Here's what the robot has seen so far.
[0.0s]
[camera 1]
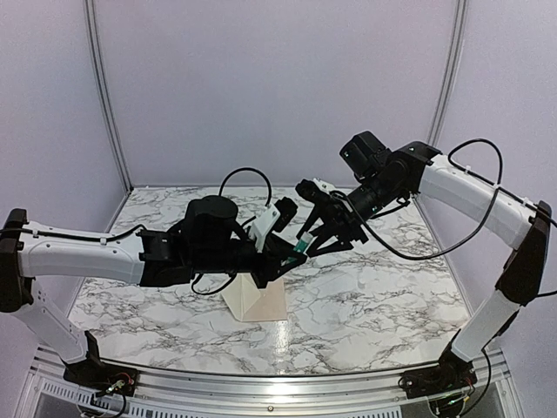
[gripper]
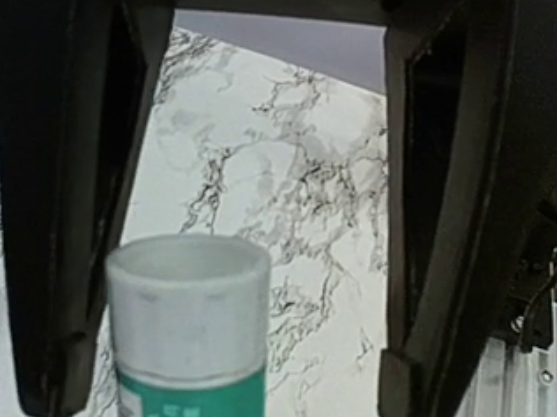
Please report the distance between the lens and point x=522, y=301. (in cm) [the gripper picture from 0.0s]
43.9 cm.
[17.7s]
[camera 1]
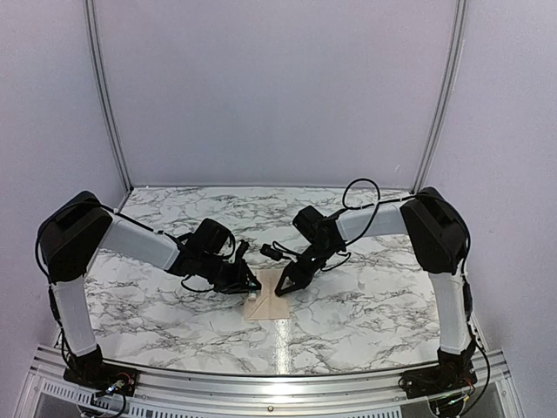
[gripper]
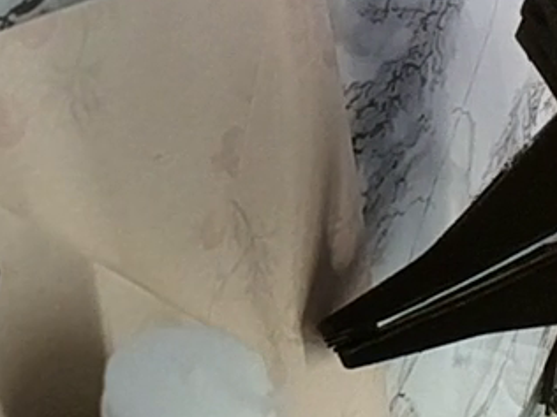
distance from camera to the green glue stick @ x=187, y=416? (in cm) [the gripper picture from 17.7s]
5.3 cm.
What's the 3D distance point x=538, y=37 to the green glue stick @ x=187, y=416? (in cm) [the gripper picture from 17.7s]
11.2 cm.
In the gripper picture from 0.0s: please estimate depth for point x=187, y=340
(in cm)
6.2 cm.
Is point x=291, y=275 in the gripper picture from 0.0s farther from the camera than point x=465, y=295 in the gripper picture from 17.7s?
Yes.
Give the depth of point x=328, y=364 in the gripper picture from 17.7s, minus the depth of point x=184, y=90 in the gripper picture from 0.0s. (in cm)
-38.3 cm.
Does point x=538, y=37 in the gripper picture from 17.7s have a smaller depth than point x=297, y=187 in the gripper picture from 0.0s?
Yes.
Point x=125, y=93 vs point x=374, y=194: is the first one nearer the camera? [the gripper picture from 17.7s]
Yes.
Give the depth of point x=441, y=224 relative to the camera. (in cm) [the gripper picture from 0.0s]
7.4 cm.
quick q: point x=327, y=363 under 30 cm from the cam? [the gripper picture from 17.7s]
Yes.
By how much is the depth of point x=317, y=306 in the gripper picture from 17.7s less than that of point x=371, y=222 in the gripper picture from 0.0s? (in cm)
33.2 cm.
